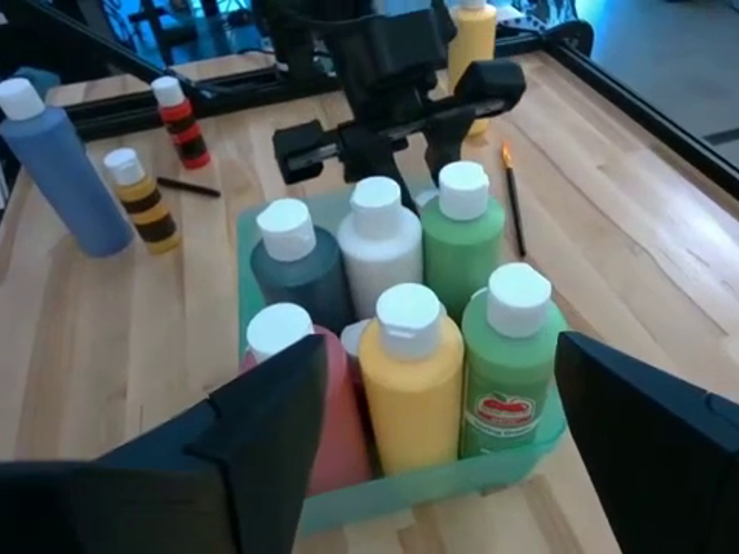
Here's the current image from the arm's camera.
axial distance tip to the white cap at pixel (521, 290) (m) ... 0.105
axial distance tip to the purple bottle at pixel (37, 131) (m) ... 0.309
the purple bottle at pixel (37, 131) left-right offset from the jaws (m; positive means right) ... -0.302
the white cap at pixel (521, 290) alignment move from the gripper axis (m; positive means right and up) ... (+0.038, -0.027)
